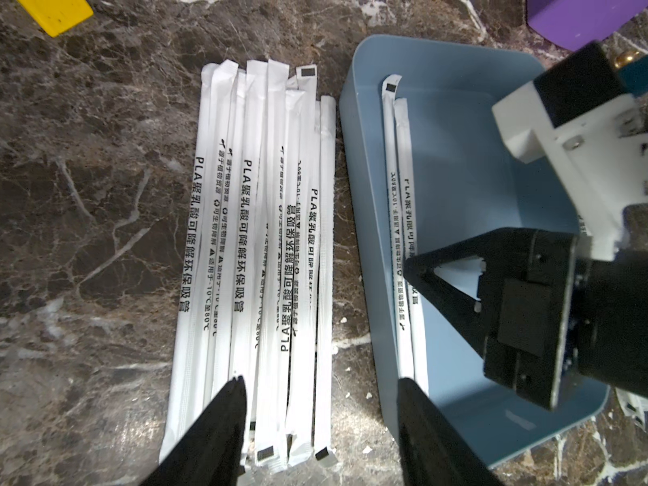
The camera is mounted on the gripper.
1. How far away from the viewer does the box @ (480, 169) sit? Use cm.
about 24.8 centimetres
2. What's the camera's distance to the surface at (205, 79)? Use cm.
about 17.7 centimetres
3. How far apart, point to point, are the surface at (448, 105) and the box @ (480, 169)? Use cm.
about 6.0 centimetres
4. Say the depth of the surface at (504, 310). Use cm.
about 12.3 centimetres
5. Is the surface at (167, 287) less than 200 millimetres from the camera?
yes
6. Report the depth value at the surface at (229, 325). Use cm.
about 16.7 centimetres
